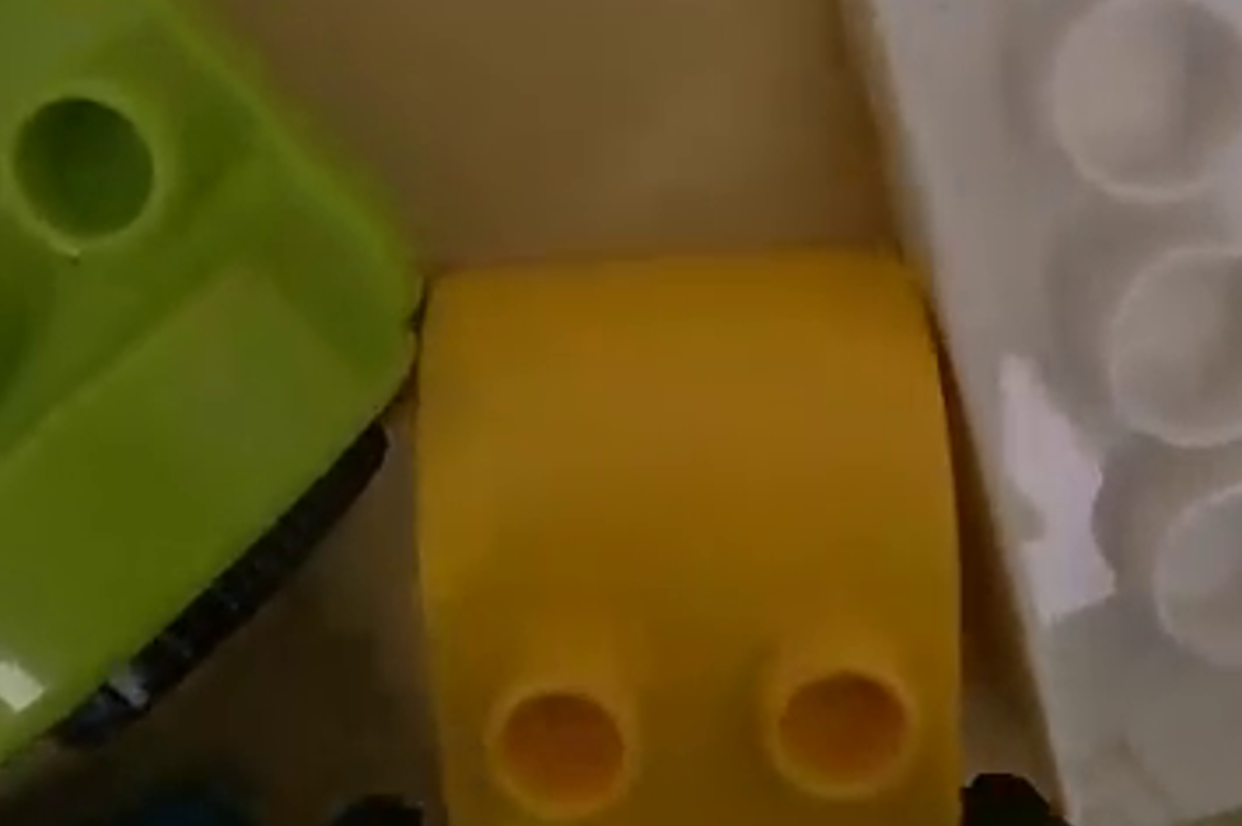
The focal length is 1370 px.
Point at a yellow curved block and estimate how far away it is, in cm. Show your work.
Pixel: (690, 439)
Endpoints: (427, 696), (961, 665)
Size in the image = sqrt((961 - 427)^2 + (696 - 665)^2) = 535 px
Actual size: about 3.2 cm
Depth = focal length * actual size / size in the image = 1370 * 3.2 / 535 = 8.2 cm
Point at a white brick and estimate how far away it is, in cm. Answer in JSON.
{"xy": [1166, 183], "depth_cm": 8.1}
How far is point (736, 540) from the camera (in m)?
0.080
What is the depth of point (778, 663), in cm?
8.0
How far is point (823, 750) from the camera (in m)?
0.081
